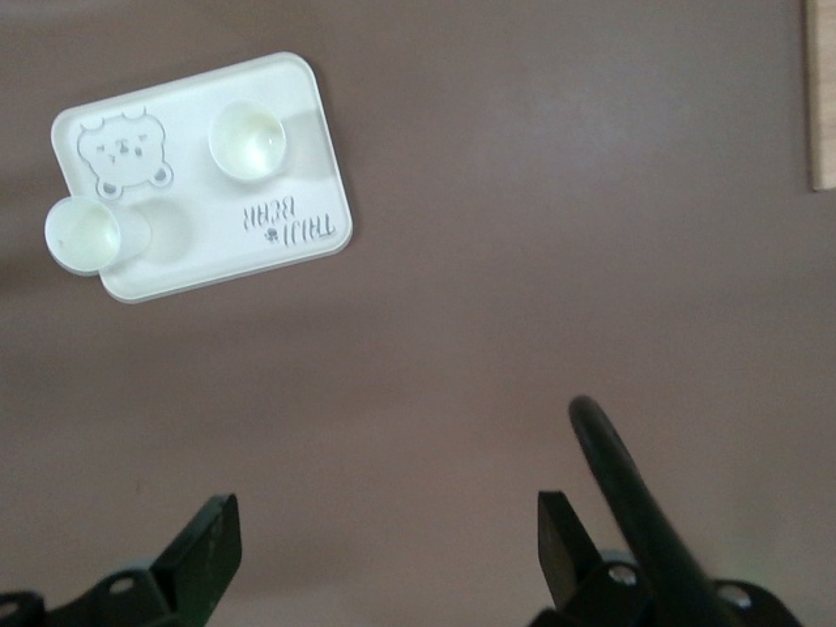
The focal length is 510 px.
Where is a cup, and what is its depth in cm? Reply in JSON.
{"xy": [92, 235], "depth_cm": 53.4}
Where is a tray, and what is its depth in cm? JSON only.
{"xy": [222, 227], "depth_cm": 58.7}
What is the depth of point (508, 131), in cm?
56.5
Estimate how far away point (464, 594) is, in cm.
68.4
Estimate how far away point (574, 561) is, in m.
0.113
